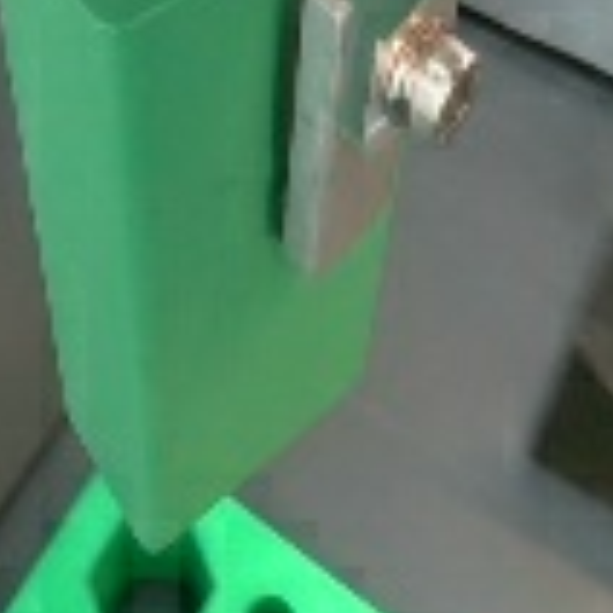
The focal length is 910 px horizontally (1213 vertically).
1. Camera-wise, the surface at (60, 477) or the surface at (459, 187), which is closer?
The surface at (60, 477) is in front.
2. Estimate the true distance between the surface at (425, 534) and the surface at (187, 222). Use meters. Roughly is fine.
~0.33 m
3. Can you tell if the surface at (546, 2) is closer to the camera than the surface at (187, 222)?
no
